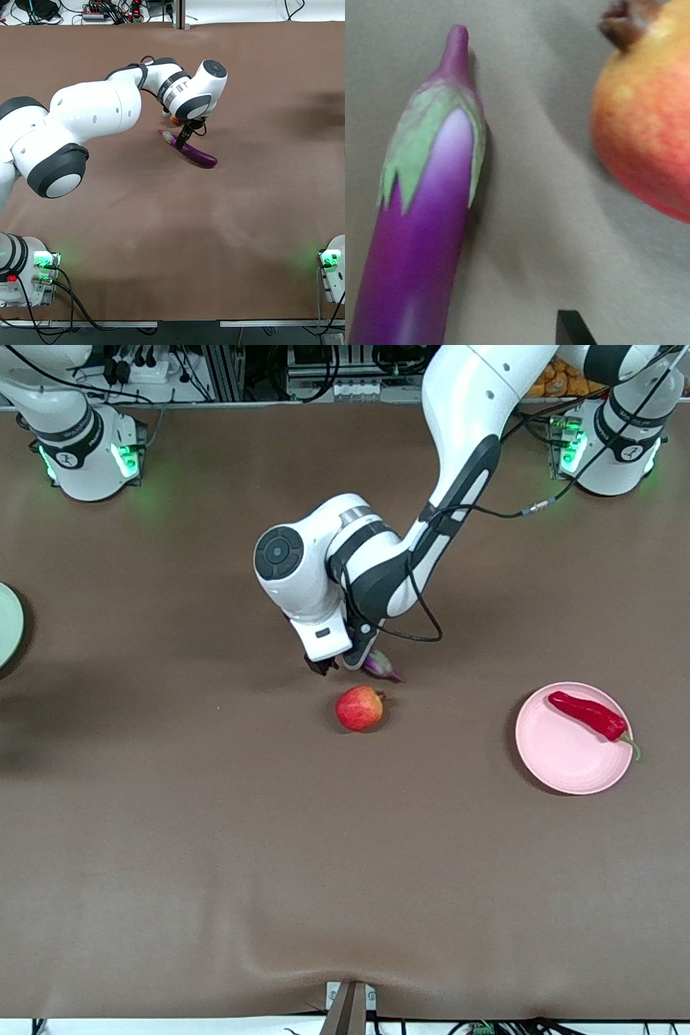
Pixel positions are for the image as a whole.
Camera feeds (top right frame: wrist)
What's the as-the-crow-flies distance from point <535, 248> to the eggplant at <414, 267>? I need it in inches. 2.3
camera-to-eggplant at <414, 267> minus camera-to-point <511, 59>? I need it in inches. -1.6
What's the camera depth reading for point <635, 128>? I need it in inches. 4.9
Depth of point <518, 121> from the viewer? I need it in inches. 7.3
